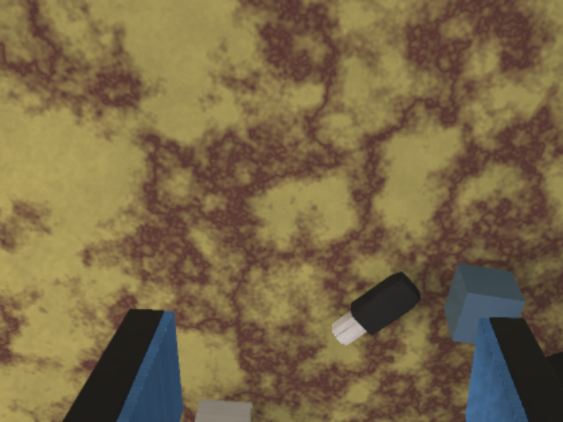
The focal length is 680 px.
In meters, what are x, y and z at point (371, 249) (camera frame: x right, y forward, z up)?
(0.044, 0.328, -0.019)

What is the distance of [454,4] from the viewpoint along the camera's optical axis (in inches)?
10.95

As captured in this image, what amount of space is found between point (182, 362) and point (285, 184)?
0.119m

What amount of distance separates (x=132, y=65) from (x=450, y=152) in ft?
0.475

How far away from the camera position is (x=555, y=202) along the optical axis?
31.1 cm

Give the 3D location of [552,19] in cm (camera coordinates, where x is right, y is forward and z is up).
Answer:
(11.2, 27.8, 7.9)

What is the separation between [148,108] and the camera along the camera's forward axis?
306mm

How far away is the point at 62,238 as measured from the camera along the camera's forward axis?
33.7cm

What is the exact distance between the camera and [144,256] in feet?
1.110

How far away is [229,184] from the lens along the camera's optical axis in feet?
1.046

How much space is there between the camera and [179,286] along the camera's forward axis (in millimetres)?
345

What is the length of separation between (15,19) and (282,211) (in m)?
0.140

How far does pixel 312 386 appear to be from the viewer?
1.202 feet

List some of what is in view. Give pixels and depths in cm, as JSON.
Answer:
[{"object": "plug", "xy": [376, 308], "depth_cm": 32.7}, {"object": "cube", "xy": [480, 300], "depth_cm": 30.4}]
